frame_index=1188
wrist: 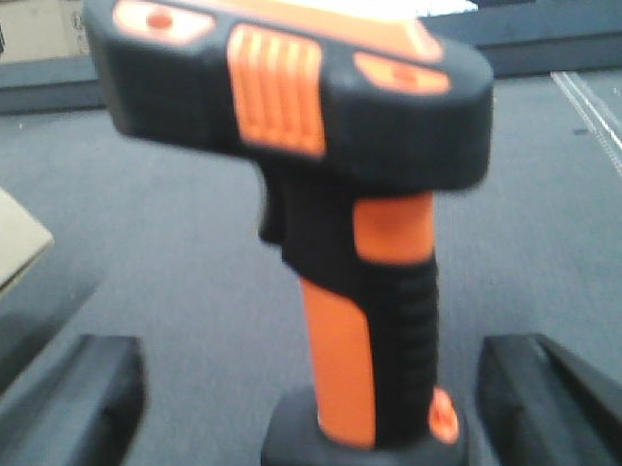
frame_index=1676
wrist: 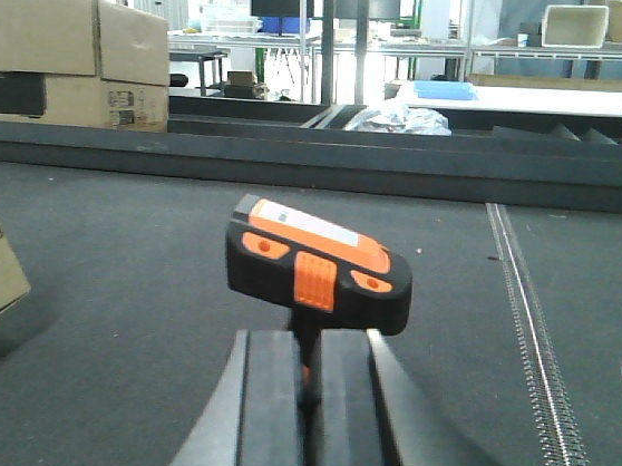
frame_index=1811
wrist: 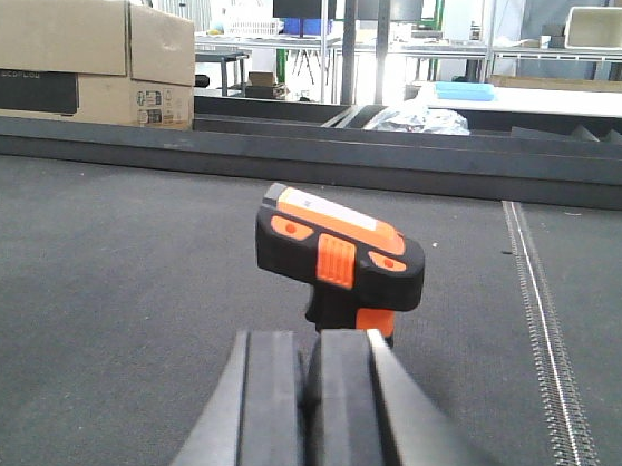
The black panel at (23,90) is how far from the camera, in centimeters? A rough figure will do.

About 106 cm from the camera.

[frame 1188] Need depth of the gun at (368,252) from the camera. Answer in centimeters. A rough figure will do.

Close to 16 cm.

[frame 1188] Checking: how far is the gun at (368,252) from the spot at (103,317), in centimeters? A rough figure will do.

About 22 cm, straight-line.

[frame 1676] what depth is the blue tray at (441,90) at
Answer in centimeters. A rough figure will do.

Roughly 223 cm from the viewpoint.

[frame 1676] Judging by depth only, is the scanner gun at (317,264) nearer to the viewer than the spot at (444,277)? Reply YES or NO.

YES

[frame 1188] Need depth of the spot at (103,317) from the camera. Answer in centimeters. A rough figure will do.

Roughly 33 cm from the viewpoint.

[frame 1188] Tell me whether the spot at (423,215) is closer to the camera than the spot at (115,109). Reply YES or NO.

NO

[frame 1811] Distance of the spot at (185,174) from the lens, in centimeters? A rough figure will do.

100 cm.

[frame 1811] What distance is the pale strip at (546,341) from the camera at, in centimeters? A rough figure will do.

Depth: 52 cm.

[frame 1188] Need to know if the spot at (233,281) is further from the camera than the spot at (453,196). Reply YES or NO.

NO

